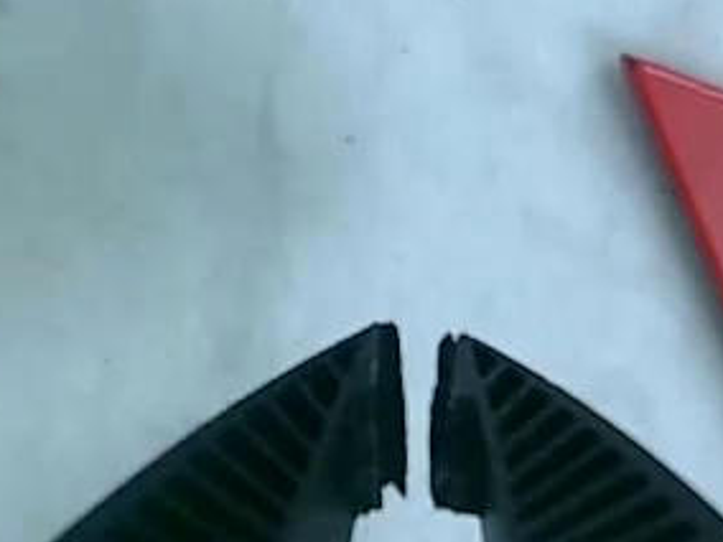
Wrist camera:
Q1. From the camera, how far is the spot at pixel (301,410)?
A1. 11.8 cm

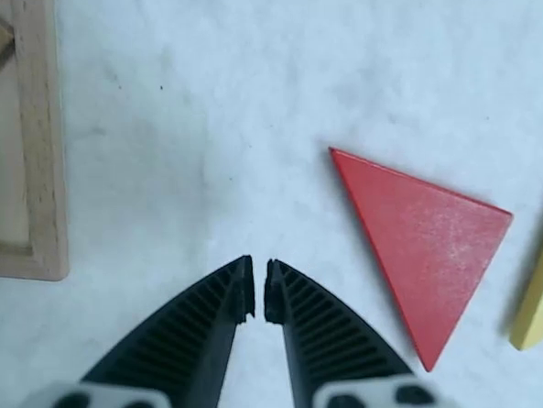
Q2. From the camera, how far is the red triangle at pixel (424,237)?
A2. 14.4 cm

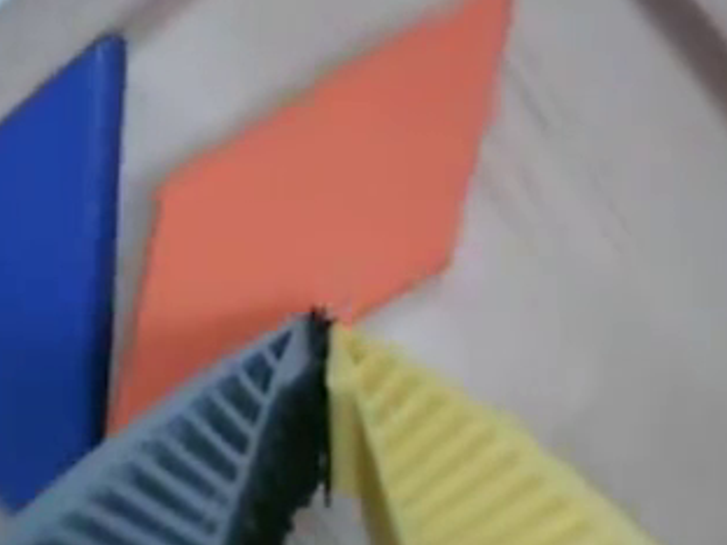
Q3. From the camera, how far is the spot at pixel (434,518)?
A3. 10.0 cm

